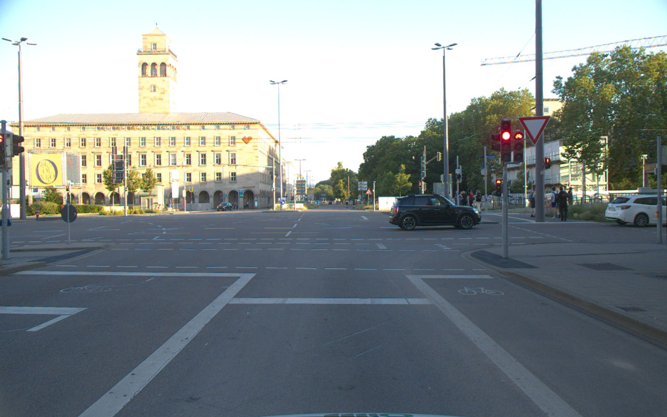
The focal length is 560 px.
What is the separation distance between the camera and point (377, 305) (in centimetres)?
855

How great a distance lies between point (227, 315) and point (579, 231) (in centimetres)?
2008

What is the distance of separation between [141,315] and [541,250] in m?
12.8

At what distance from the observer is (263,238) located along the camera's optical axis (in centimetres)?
2242

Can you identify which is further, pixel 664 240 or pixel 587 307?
pixel 664 240

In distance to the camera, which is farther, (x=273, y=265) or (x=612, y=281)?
(x=273, y=265)

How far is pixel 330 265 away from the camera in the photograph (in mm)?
13759

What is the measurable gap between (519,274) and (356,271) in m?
3.52

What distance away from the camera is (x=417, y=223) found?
2599cm

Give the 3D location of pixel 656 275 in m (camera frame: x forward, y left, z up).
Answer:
(11.69, -6.61, -1.40)

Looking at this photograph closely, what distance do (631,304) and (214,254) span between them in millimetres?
11328

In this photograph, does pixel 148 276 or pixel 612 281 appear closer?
pixel 612 281

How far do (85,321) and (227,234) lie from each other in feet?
56.5

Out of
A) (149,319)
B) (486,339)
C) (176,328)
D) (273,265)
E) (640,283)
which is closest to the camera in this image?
(486,339)

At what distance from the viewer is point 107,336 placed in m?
6.53

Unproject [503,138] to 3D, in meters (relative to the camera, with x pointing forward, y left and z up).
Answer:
(15.26, -4.48, 1.72)

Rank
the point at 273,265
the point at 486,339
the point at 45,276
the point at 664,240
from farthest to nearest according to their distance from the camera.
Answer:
1. the point at 664,240
2. the point at 273,265
3. the point at 45,276
4. the point at 486,339

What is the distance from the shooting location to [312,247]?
708 inches

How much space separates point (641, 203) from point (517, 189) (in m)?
50.9

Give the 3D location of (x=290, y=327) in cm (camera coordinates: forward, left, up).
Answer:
(714, 62, -148)

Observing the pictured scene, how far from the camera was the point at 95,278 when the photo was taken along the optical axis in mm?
11146

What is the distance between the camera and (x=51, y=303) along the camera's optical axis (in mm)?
8441

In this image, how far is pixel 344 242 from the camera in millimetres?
20086
